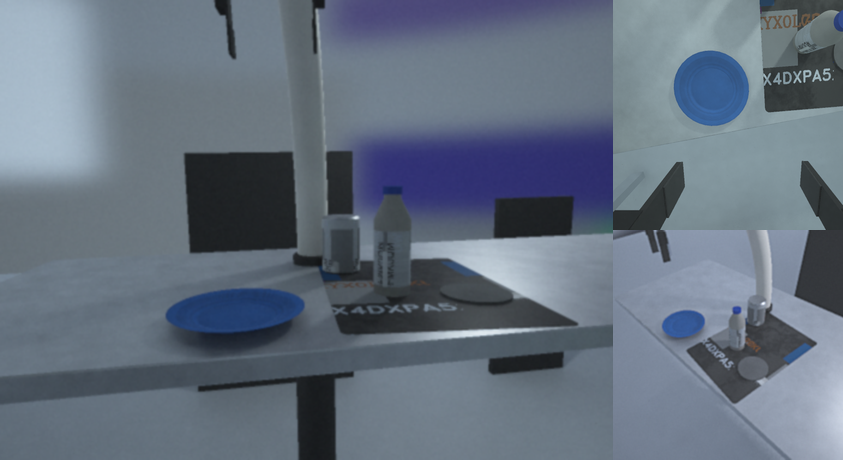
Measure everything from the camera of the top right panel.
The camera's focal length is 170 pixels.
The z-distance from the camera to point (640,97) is 46.0 centimetres.
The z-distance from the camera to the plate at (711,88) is 44.3 centimetres.
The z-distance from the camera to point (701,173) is 146.4 centimetres.
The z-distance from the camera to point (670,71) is 44.3 centimetres.
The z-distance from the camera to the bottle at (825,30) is 27.9 centimetres.
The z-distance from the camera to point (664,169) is 147.0 centimetres.
